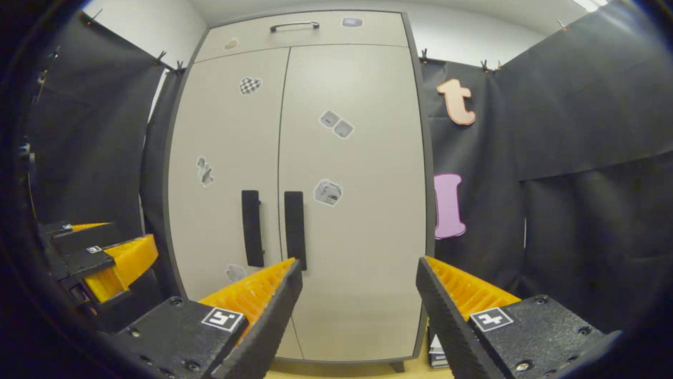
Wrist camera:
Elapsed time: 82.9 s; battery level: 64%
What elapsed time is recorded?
The recorded elapsed time is 82.9 s.

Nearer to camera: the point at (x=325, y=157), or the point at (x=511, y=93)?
The point at (x=325, y=157).

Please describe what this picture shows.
The picture shows a tall, pale piece of furniture decorated with stickers, set among dark fabric hangings, with black and orange gripper parts in the foreground.

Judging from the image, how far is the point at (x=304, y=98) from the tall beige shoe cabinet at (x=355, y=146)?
About 0.142 m.

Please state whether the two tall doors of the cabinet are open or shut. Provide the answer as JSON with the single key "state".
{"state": "shut"}

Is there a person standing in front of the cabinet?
No, there is not.

